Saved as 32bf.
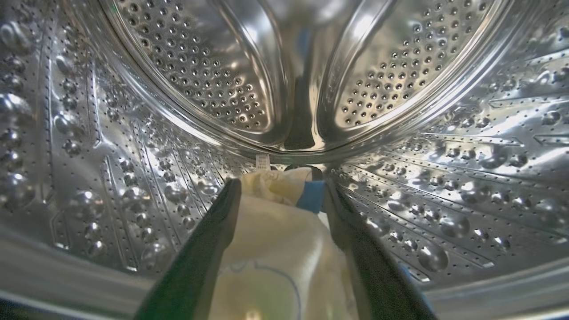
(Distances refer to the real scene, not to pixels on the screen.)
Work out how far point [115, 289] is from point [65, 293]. Around 23 millimetres, point to point.
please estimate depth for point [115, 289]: Roughly 118 millimetres from the viewpoint.
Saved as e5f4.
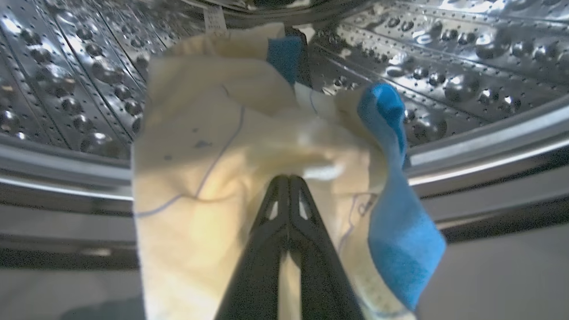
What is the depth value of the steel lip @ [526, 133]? The camera is 109 millimetres from the steel lip @ [526, 133].
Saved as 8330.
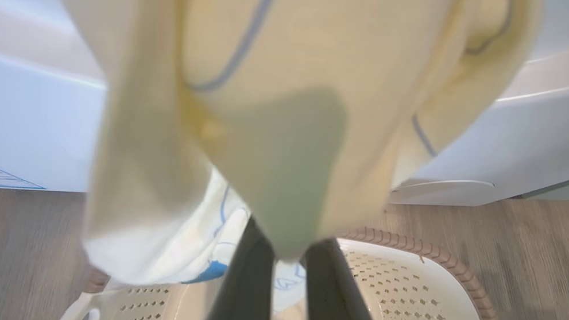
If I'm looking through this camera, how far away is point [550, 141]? 186 millimetres or so.
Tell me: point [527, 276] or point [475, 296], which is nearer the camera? That would be point [475, 296].
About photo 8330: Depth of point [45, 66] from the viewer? 120 millimetres or so.
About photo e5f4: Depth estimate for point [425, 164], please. 132 millimetres.
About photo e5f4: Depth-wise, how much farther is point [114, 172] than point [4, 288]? Just about 53 millimetres.
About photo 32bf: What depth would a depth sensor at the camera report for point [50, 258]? Roughly 108 millimetres from the viewpoint.
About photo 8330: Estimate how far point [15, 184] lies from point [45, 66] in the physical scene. They're about 242 millimetres apart.
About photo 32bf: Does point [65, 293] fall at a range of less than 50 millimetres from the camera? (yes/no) no
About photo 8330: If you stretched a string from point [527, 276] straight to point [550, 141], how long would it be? ~343 millimetres
